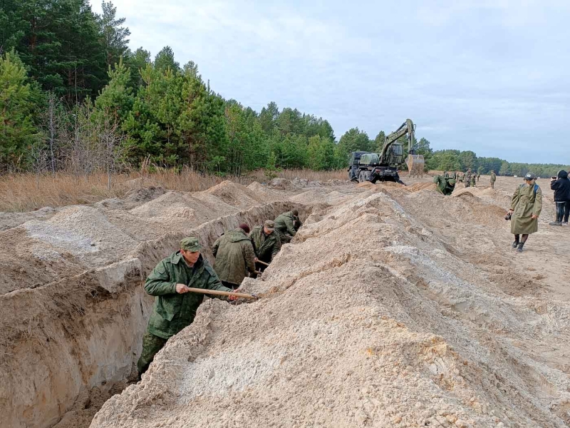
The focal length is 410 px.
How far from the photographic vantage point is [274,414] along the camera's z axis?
234 cm

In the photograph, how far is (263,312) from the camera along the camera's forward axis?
3770 millimetres

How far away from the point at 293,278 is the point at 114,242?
3842mm

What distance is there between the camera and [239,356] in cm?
313

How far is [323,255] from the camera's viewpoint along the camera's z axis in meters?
6.00

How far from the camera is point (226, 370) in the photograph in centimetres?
300

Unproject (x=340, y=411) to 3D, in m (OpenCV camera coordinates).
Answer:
(0.30, 1.07, 2.22)

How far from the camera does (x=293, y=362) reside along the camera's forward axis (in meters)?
2.81

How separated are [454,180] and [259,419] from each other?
1797 centimetres

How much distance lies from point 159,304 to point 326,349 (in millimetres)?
2158

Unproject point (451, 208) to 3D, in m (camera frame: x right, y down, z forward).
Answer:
(6.04, -0.19, 14.84)

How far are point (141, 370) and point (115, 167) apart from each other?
36.4 ft

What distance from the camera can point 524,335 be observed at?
13.8ft

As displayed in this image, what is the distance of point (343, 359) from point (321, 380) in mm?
214

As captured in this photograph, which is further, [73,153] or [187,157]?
[187,157]

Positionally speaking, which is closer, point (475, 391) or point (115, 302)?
point (475, 391)

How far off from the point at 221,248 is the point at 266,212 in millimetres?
6537

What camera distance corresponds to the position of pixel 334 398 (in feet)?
7.68

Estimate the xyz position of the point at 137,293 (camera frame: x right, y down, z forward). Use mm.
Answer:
(-2174, 1174, 6043)

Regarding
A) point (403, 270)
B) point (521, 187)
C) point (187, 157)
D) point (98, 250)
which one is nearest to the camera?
point (403, 270)

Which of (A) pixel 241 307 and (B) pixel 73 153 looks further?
(B) pixel 73 153

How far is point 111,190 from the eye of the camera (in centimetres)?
1207

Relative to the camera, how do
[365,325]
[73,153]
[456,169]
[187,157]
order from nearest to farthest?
[365,325] < [73,153] < [187,157] < [456,169]
